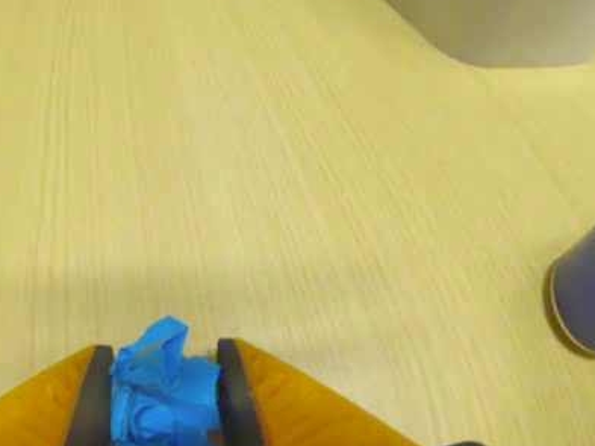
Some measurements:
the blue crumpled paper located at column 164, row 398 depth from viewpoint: 4.8 in
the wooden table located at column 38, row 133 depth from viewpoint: 8.3 in
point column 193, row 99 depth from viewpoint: 9.7 in
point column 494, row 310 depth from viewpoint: 8.0 in
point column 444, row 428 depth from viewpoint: 6.6 in
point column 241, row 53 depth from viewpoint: 11.0 in
